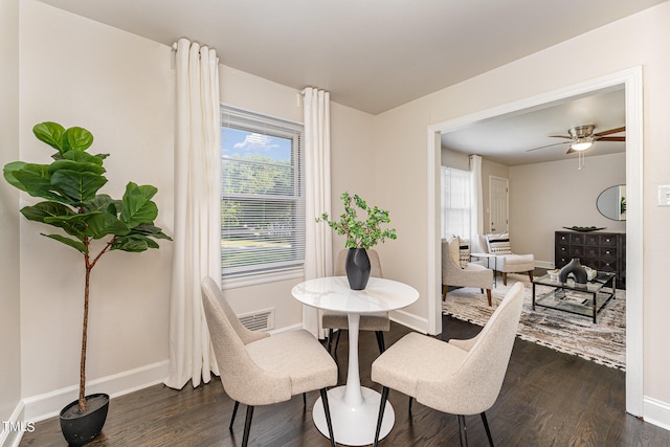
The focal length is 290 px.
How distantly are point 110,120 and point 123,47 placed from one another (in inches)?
21.0

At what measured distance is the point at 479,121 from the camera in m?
2.66

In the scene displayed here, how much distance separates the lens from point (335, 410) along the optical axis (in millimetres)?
1774

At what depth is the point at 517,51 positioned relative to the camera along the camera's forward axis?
225 cm

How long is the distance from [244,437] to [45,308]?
1500mm

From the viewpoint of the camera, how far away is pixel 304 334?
1.86 m

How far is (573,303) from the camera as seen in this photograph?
3.75 meters

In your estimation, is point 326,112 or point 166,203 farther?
point 326,112

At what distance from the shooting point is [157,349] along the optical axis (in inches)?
86.0

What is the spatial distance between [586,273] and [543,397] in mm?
2693

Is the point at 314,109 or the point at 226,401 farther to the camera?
the point at 314,109

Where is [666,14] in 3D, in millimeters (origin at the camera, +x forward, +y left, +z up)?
(1726, -1968, 1244)

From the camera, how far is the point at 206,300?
53.9 inches

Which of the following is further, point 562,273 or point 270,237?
point 562,273

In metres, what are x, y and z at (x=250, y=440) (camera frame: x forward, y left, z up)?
(1.61, 0.47, -1.20)

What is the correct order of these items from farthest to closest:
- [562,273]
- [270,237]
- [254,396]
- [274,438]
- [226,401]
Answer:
[562,273] > [270,237] > [226,401] > [274,438] > [254,396]

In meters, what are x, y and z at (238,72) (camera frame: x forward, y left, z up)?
(2.55, 0.85, 1.32)

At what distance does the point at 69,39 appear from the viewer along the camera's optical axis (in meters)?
1.86

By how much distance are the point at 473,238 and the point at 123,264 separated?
5618 mm

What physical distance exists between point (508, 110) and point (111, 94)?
3010mm

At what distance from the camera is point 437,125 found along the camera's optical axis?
116 inches

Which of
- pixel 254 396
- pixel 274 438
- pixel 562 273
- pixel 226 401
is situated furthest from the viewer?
pixel 562 273

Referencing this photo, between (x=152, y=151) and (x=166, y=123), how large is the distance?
9.9 inches
